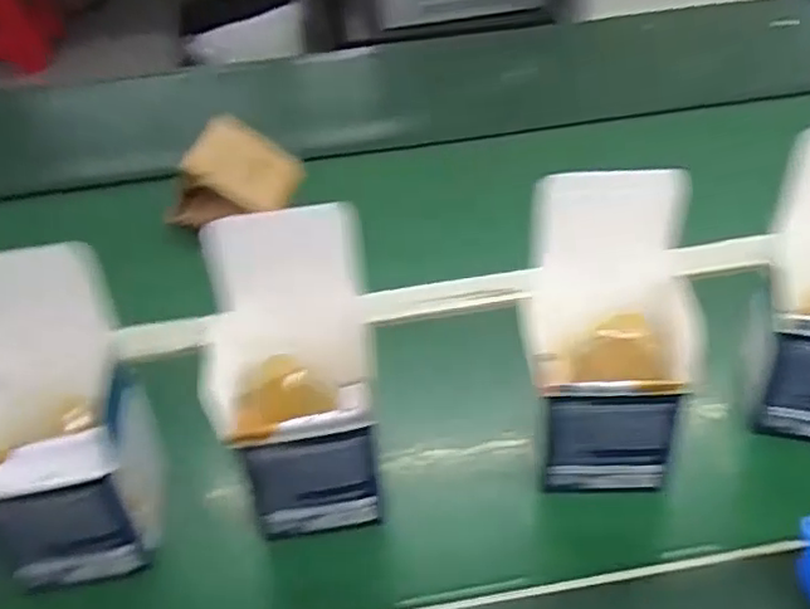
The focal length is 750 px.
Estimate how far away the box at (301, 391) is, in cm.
44.1
